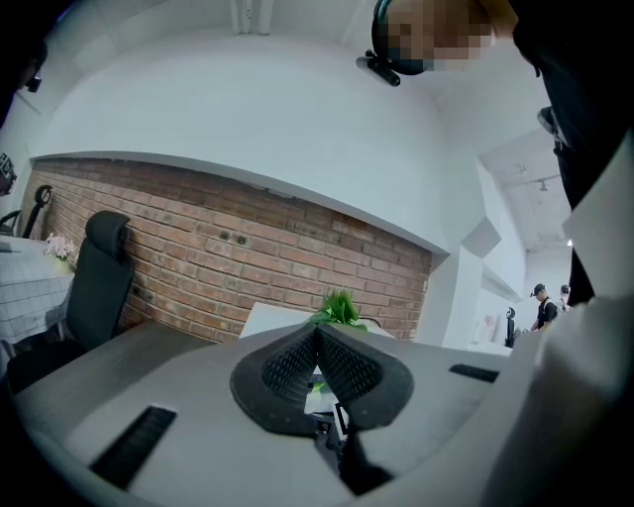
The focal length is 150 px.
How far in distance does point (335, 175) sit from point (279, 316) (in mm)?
513

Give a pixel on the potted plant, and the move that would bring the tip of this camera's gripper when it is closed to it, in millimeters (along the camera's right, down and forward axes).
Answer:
(339, 307), offset (44, 74, 219)

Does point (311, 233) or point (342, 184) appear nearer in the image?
point (342, 184)

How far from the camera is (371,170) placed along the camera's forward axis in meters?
0.57

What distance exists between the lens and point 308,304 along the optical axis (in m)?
0.61

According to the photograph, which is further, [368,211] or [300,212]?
[300,212]

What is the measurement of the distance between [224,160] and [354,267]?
0.67 metres

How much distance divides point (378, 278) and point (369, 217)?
0.32 meters

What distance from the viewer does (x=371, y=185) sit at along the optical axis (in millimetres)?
562

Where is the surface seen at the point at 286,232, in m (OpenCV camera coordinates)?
(-0.123, -0.081, 0.599)

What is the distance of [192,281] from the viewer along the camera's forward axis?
490 millimetres

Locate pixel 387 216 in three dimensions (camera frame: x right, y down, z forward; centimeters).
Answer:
(29.3, -14.8, 57.4)

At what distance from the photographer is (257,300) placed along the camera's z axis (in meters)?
0.55

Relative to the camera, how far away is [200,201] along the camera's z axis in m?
0.51

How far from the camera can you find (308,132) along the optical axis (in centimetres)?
50.1

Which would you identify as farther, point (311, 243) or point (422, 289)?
point (422, 289)

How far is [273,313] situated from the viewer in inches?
15.78

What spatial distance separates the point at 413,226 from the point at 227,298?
85.9cm
